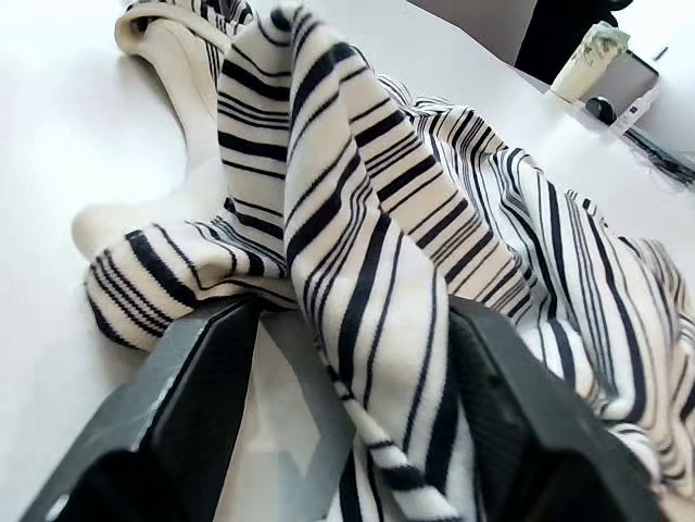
1. What's the distance to the surface at 430,382 from the camera position?
A. 6.9 cm
B. 11.5 cm
A
2. So how far away from us is the surface at 311,476 in this picture?
A. 8.2 cm
B. 4.0 cm
A
3. Depth estimate for the surface at 258,56, please.
A. 3.8 cm
B. 1.9 cm
C. 0.9 cm
D. 7.9 cm
D
4. Judging from the image, how far is the surface at 430,382 from the surface at 333,67?
A. 7.1 cm
B. 3.9 cm
A
5. Distance of the surface at 430,464 from the lens?
A. 6.6 cm
B. 4.2 cm
C. 10.2 cm
A
6. Determine whether the surface at 333,67 is positioned at a distance of less than 4 cm from the camera.
A. No
B. Yes
A
7. The surface at 466,435 — depth?
A. 6.8 cm
B. 9.6 cm
A
8. Can you measure the surface at 430,464 to the surface at 466,435 (cm)?
1.0 cm.
